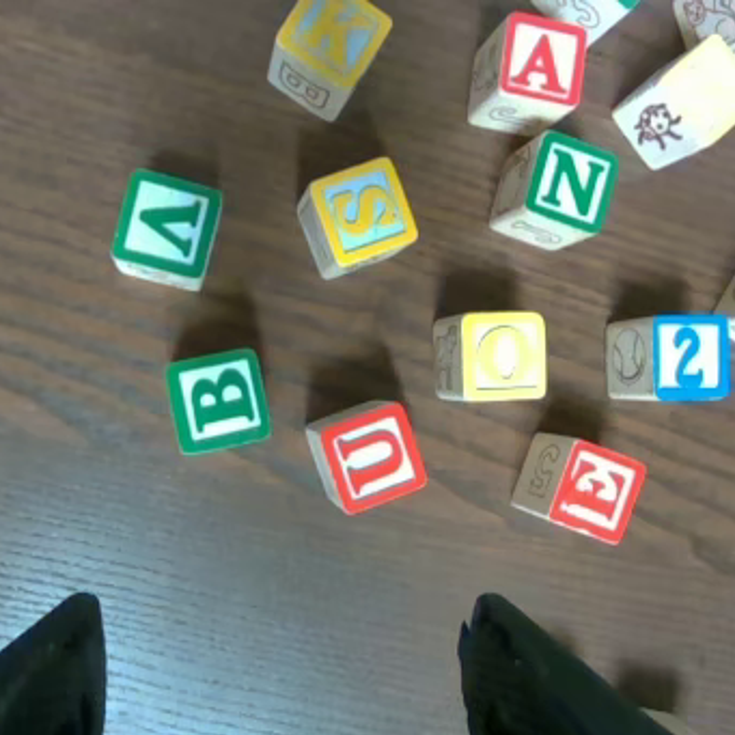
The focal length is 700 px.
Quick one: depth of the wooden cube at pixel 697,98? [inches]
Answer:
~9.6 inches.
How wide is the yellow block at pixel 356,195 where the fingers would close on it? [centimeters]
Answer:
~2.9 centimeters.
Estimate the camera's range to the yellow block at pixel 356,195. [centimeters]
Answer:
~23.1 centimeters.
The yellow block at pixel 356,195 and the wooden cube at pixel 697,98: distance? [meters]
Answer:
~0.129 meters.
